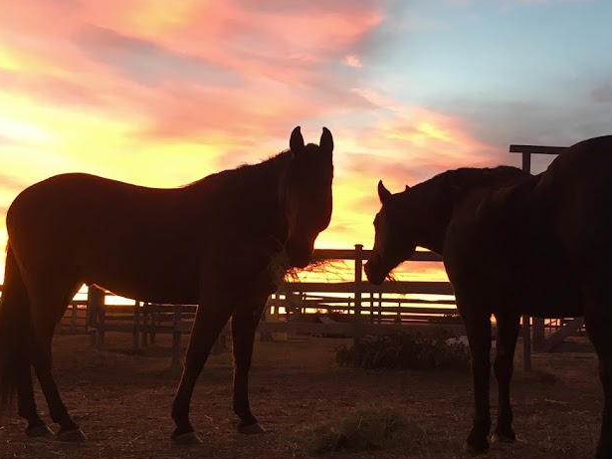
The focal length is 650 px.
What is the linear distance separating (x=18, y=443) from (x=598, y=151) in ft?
14.9

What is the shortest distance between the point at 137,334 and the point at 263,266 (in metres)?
10.0

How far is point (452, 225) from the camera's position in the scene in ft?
16.6

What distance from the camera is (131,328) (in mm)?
13667

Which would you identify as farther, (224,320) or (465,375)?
(465,375)

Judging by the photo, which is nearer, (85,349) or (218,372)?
(218,372)

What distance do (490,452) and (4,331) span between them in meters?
4.11

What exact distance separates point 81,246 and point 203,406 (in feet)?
7.39

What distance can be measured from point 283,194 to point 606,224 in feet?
8.41

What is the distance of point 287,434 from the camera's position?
5177 millimetres

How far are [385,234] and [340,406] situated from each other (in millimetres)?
2068

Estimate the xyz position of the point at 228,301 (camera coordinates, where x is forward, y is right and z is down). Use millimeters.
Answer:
(5250, -621, 581)

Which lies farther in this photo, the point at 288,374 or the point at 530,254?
the point at 288,374

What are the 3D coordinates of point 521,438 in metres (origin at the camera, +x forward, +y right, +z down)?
(5.02, 1.72, 1.67)

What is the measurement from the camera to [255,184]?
18.2ft

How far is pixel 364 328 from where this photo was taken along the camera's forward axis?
10543 mm

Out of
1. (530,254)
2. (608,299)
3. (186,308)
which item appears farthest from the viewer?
(186,308)

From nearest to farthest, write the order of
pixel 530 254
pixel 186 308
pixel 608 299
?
pixel 608 299 → pixel 530 254 → pixel 186 308

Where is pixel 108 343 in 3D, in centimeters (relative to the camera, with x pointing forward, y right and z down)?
(1754, -525, 305)

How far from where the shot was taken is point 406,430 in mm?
4805

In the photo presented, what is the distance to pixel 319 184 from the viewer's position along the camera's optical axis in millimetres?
5141

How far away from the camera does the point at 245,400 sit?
17.8 feet

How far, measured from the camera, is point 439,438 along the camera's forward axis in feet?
16.1
